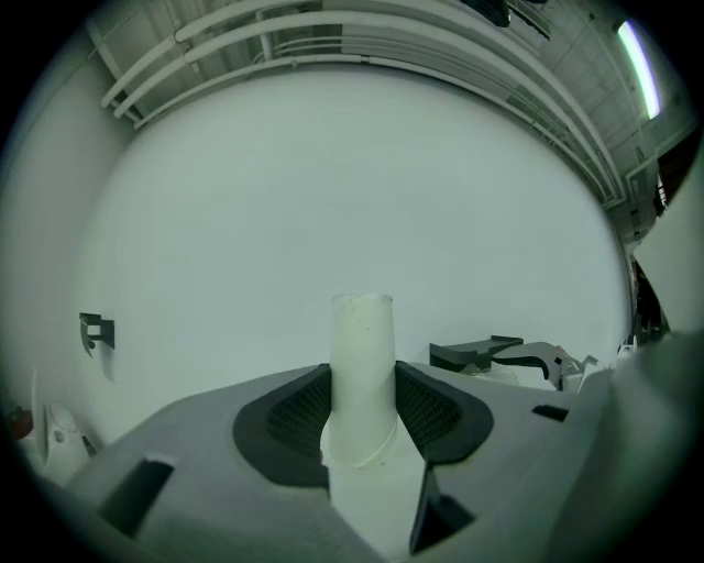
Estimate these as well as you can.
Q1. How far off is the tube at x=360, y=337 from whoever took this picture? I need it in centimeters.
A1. Depth: 10.2 centimeters.

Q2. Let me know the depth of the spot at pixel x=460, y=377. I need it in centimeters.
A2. Roughly 7.4 centimeters from the viewpoint.

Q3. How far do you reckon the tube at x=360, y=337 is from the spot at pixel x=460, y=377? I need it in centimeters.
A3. Around 6.3 centimeters.

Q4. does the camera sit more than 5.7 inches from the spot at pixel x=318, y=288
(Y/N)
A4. Y

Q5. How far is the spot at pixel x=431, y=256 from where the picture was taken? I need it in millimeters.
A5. The depth is 332 millimeters.

